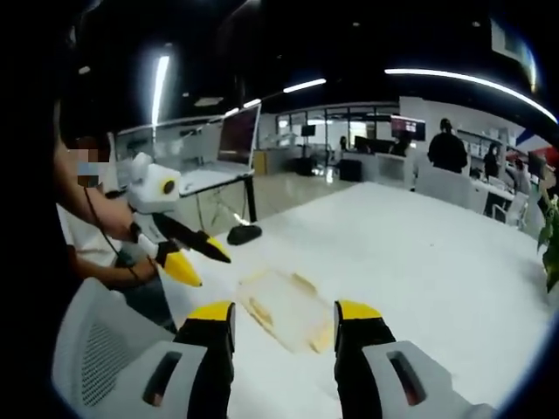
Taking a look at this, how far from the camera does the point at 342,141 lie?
15.882ft

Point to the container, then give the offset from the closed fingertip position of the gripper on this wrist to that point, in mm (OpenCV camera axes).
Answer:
(283,306), offset (-10, 101, 162)

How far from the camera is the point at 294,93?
4.939m

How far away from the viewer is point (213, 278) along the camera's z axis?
0.357m

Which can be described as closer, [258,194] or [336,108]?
[258,194]

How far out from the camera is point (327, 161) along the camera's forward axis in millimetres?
5040

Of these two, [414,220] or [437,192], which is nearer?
[414,220]

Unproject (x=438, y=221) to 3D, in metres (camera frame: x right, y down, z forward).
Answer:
(0.613, 0.024, 0.539)

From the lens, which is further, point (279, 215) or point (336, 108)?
point (336, 108)

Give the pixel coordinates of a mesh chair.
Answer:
(100, 349)

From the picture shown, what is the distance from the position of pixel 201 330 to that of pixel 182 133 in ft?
19.393

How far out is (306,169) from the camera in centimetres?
501.4

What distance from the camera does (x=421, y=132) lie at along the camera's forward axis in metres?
2.196

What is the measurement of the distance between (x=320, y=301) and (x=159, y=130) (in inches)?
236.72

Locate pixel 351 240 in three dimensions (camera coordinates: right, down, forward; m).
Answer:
(0.188, 0.069, 0.479)

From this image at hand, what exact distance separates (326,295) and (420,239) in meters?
0.369

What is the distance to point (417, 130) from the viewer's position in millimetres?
2222

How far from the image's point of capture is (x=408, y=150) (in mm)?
1768

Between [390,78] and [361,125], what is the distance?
1.944 m
